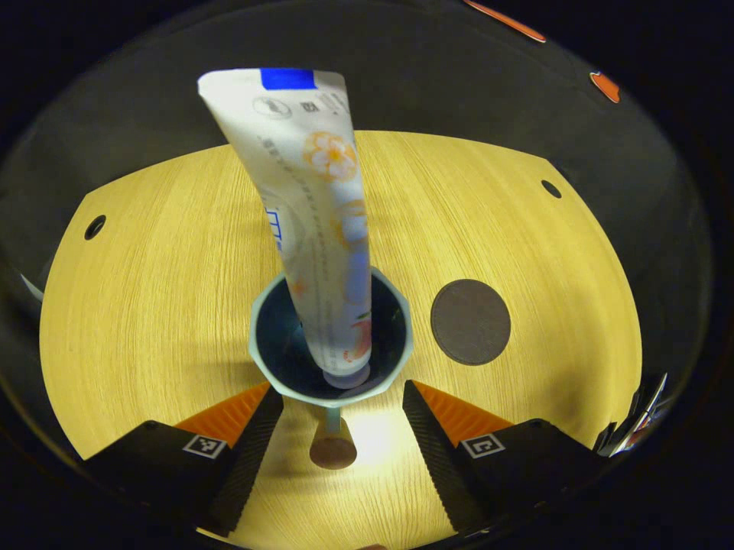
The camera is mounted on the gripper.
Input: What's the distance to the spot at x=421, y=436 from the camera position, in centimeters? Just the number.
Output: 10
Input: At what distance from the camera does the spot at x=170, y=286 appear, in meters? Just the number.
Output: 0.23
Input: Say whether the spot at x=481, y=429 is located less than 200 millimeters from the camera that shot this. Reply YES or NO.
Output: YES
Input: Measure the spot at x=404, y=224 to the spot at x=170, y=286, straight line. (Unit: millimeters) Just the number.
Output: 314
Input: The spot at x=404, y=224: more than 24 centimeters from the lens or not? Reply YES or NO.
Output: YES
